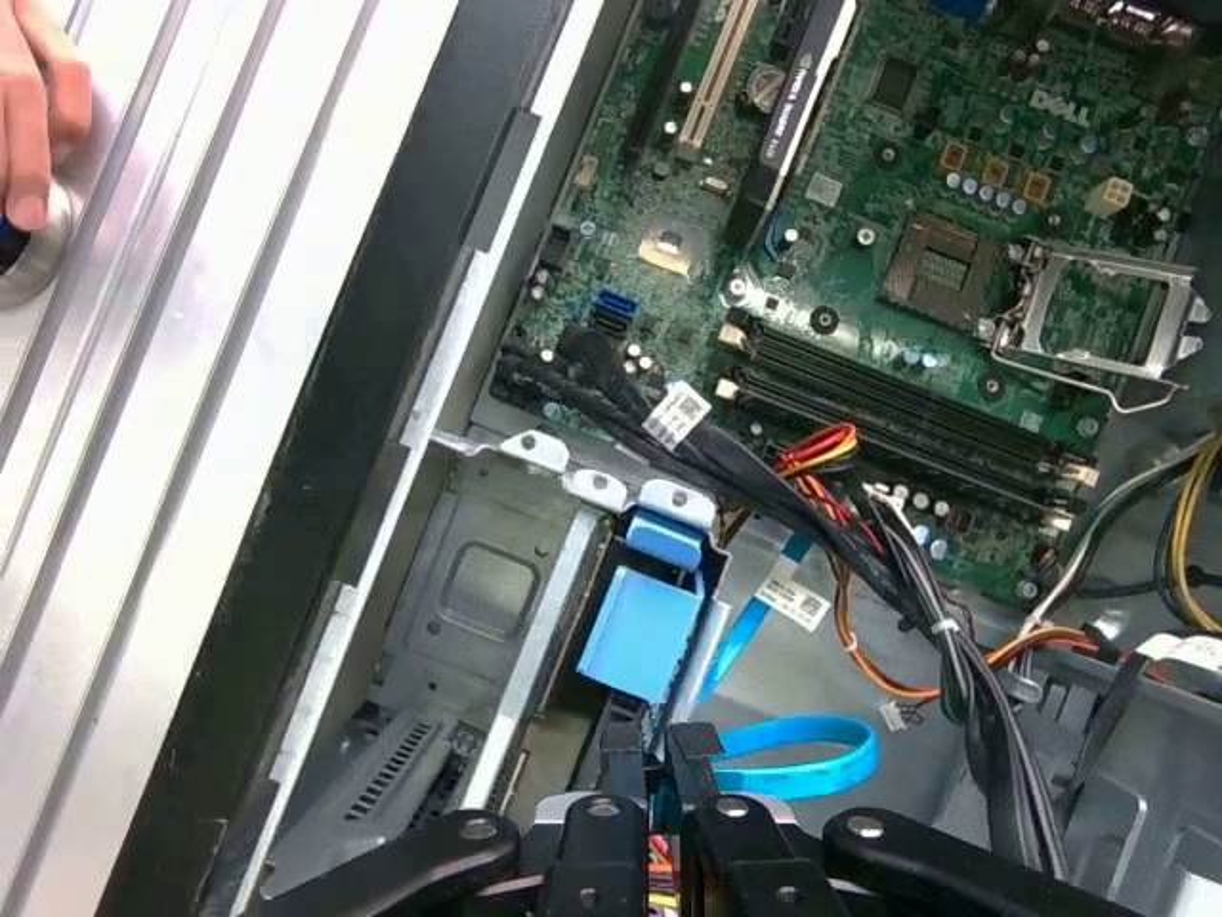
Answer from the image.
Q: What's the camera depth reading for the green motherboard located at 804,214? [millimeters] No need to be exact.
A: about 315 mm
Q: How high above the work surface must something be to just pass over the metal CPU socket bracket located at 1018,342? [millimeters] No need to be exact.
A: about 38 mm
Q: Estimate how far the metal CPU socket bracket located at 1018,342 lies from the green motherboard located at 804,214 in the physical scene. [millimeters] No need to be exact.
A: about 102 mm
